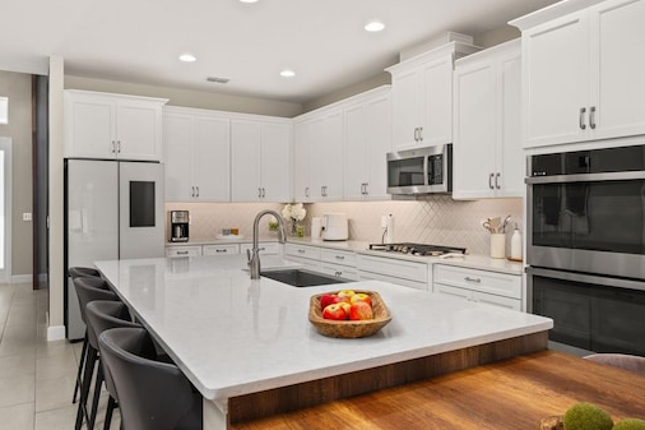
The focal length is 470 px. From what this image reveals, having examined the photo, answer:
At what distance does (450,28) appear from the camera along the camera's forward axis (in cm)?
393

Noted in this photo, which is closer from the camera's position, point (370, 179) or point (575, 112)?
point (575, 112)

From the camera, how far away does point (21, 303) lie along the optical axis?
6219 millimetres

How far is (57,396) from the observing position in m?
3.18

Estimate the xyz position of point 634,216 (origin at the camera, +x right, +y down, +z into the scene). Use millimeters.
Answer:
(1600, 6, 2501)

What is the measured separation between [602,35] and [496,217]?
1663 millimetres

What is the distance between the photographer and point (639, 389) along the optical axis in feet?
4.48

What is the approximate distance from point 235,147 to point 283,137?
2.31 ft

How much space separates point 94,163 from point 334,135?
102 inches

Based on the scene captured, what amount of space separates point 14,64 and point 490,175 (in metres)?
4.72

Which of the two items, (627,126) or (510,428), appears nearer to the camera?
(510,428)

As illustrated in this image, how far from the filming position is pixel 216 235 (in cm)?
598

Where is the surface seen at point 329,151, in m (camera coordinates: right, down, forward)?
(0.08, -0.75, 5.56)

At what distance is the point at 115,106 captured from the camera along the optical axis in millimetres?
4859

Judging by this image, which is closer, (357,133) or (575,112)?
(575,112)

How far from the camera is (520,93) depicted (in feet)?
11.0

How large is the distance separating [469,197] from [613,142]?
1275 millimetres

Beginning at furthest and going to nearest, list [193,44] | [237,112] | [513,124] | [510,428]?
[237,112]
[193,44]
[513,124]
[510,428]

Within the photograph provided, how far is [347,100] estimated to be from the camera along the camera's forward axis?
17.1 feet

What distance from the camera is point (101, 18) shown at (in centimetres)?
357

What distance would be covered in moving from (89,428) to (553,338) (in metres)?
2.67

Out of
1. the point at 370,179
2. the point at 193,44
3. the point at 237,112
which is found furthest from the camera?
the point at 237,112

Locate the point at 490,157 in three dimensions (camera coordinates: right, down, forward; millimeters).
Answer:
(1266, -436, 3629)
